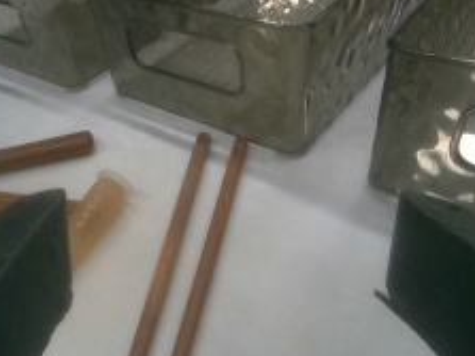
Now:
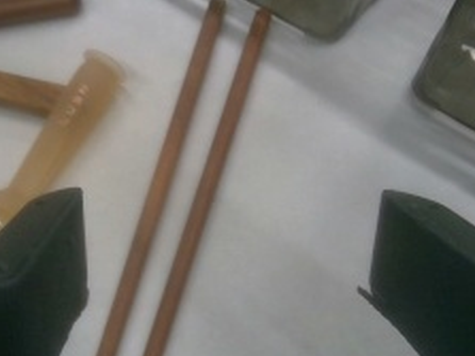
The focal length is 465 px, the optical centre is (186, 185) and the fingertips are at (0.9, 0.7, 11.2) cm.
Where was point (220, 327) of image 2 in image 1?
out of view
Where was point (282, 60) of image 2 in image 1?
[260, 172]
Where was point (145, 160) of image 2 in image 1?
[150, 255]
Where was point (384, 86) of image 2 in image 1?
[346, 184]
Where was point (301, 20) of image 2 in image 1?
[271, 142]
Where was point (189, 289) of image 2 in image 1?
[195, 353]
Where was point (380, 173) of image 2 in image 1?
[353, 247]
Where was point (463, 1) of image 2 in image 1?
[384, 106]
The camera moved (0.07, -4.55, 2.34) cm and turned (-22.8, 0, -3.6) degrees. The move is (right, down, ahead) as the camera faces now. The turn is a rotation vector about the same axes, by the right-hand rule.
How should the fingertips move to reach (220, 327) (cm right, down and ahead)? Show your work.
Match in image 1: out of view, so can't triangulate
Depth ~ 16.1 cm
Right of the camera = (x - centre x) * depth / focal length = (220 - 186) * 16.1 / 465 = 1.2 cm
Down from the camera = (y - centre y) * depth / focal length = (327 - 185) * 16.1 / 465 = 4.9 cm
From the fingertips = (right, down, depth) - fingertips = (1.2, 4.9, 16.1) - (0.9, 0.7, 11.2) = (0.3, 4.2, 4.9) cm
If I closed now, would that point be between the fingertips? no
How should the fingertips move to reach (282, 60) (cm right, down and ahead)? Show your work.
Match in image 1: (260, 172)
Lens distortion: small
Without the rotation = (260, 172) rotated by (22.8, 0, 3.6) degrees = (274, -20)
Shift in y = -20 - 60 = -80 px
Pixels from centre = -20 - 185 = -205 px
Depth = (focal length * move down - pixels from centre * move ahead) / shift = (465 * (-4.55) - (-205) * 2.34) / (-80) = (-2115.75 - (-479.7)) / (-80) = -1636.05 / (-80) = 20.5 cm
Right of the camera = (x - centre x) * depth / focal length = (282 - 186) * 20.5 / 465 = 4.2 cm
Down from the camera = (y - centre y) * depth / focal length = (60 - 185) * 20.5 / 465 = -5.5 cm
From the fingertips = (right, down, depth) - fingertips = (4.2, -5.5, 20.5) - (0.9, 0.7, 11.2) = (3.3, -6.2, 9.3) cm
If I closed now, would that point be between the fingertips? no
